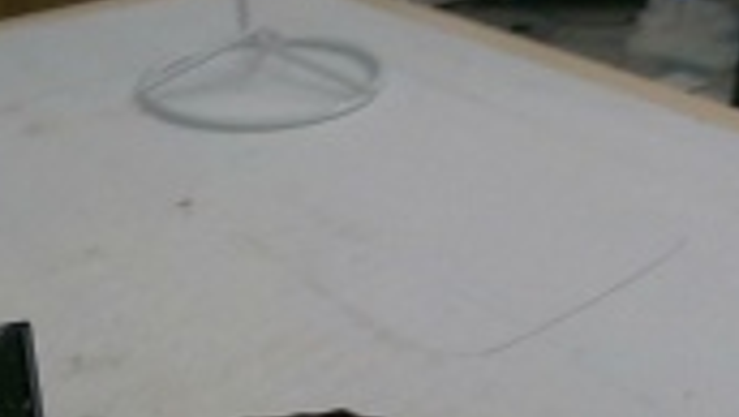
distance camera pixel <655, 113>
Give it in centimeters.
49.0

distance camera pixel <23, 238>
Give it in centimeters.
38.8

distance camera pixel <556, 92>
Give it in centimeters.
51.9

distance camera pixel <590, 242>
Give it in centimeters.
37.2

distance camera pixel <169, 187>
Give it in centimeters.
42.8

distance camera pixel <457, 221>
Give it in centimeters.
39.3

Give me the range from the camera to pixel <88, 191>. Give it in centimeters.
42.7

Work out how far pixel <88, 191> is from pixel <655, 113>. Give it in centimeters.
28.5

